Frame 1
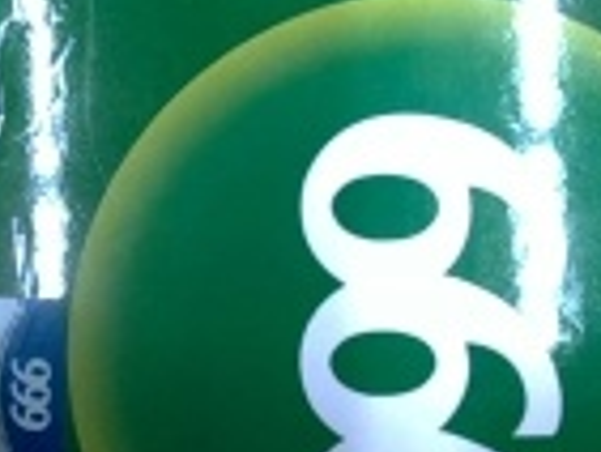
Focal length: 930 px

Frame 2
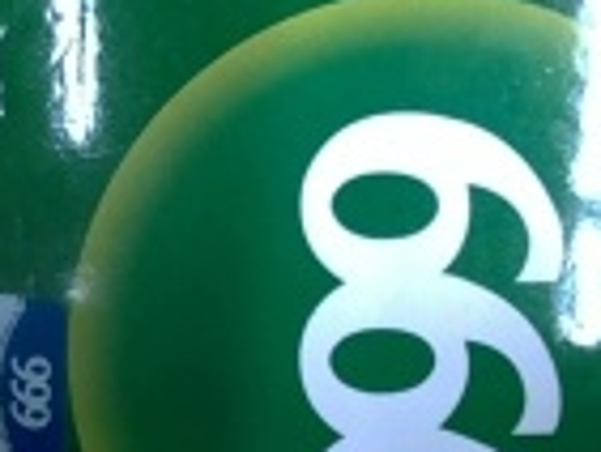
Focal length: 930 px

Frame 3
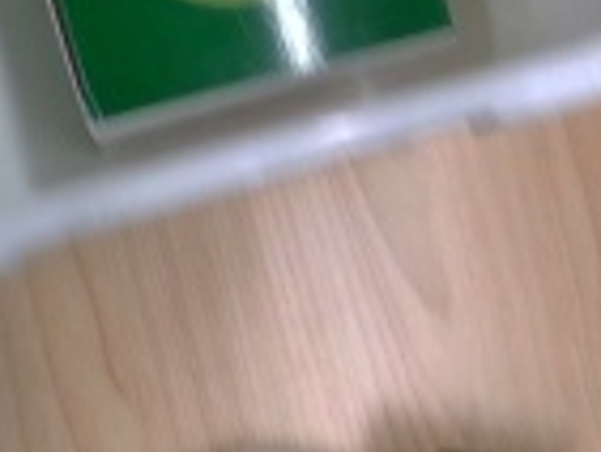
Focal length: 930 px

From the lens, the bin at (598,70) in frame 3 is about 276 mm away.
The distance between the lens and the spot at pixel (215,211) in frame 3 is 256 mm.
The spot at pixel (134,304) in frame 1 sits 75 mm from the camera.
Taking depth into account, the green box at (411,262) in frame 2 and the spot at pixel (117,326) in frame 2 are 24 mm apart.
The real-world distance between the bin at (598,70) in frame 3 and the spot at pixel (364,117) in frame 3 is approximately 74 mm.
